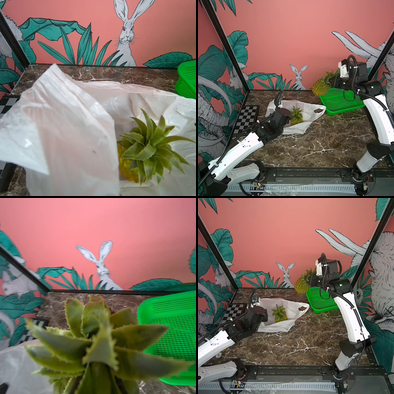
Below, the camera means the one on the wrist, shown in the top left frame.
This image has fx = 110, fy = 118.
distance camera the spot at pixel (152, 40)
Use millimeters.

505 millimeters.

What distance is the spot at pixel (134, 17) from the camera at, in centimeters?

43.6 centimeters.

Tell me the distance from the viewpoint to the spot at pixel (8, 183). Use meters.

0.300 meters.

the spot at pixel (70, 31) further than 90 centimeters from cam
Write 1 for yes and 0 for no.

0

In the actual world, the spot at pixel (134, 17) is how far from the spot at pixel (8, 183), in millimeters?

663 millimeters.

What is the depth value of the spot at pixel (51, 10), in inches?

16.8 inches.

